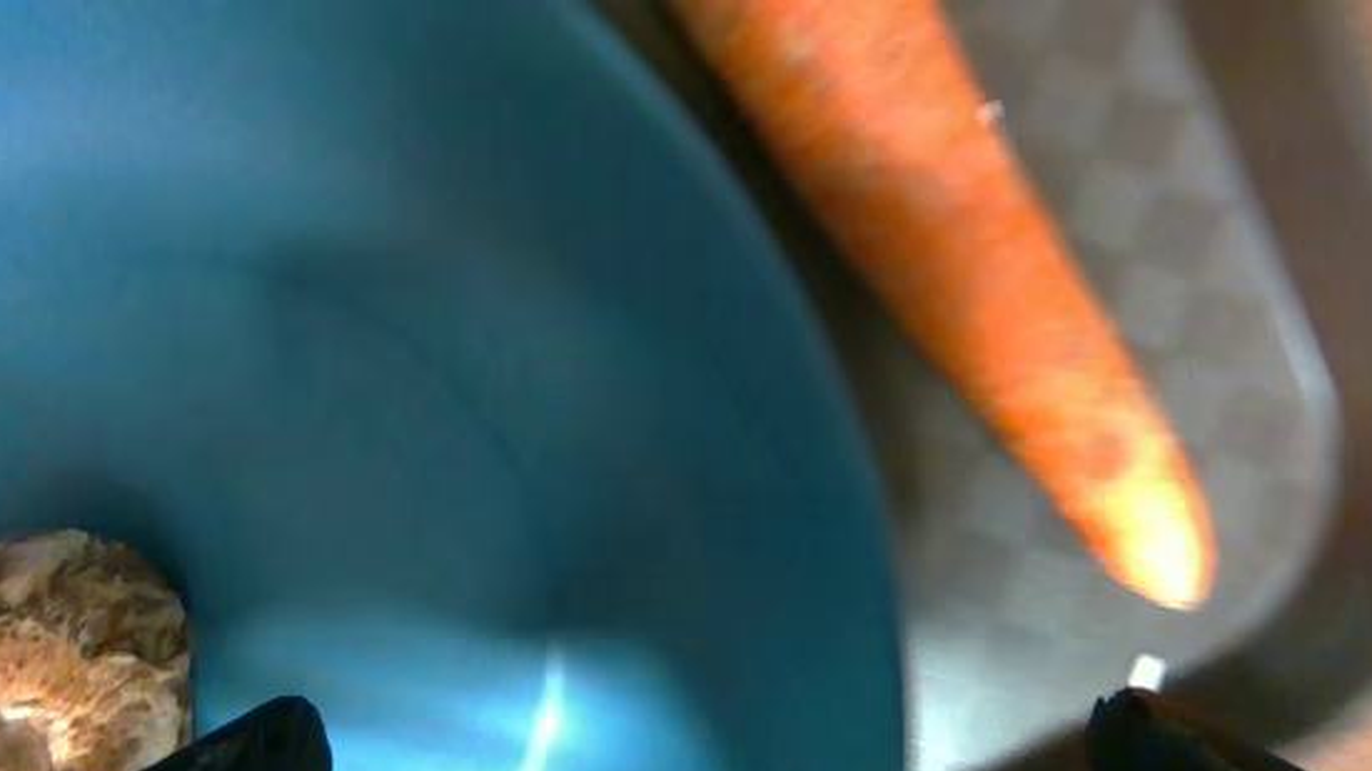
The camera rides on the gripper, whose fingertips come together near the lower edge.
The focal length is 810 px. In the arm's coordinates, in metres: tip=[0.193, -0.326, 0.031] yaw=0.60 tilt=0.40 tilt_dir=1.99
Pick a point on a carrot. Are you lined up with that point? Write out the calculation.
Carrot: pixel (846, 76)
Where the gripper would land: (697, 696)
Offset right in the image ≈ 0.018 m
Offset up in the image ≈ 0.080 m
Image right, in the arm's axes = (cos(yaw), sin(yaw)) = (cos(0.60), sin(0.60)) = (0.825, 0.565)
Image up, in the arm's axes = (-sin(yaw), cos(yaw)) = (-0.565, 0.825)
Move = offset right * image right + offset up * image up = 0.018 * (0.825, 0.565) + 0.080 * (-0.565, 0.825) = (-0.030, 0.076) m
Goal = tip + move = (0.193, -0.326) + (-0.030, 0.076) = (0.163, -0.250) m
Length of the move = sqrt((-0.030)^2 + 0.076^2) = 0.082 m
Lined up (within 0.02 m)? 0.082 >= 0.02, so no
